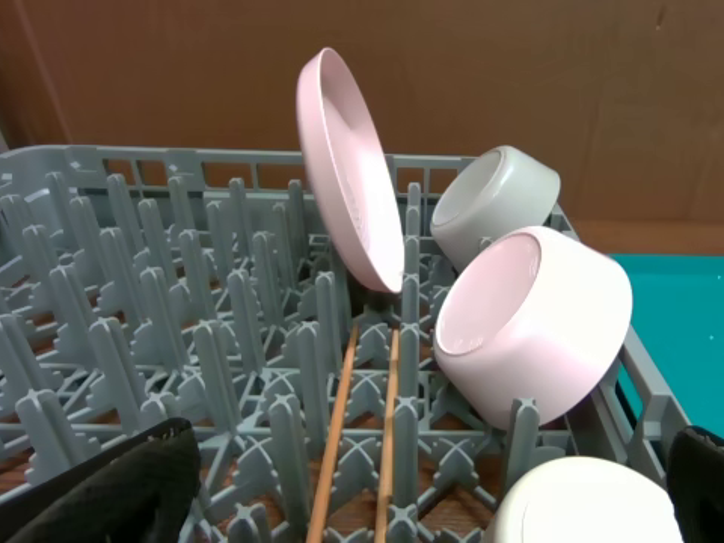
left-right and up-down from the gripper axis to the cup at (578,506) (inches) = right: 1.9, then down: 2.6
gripper advance to level with the cup at (578,506) (inches) = 1.5
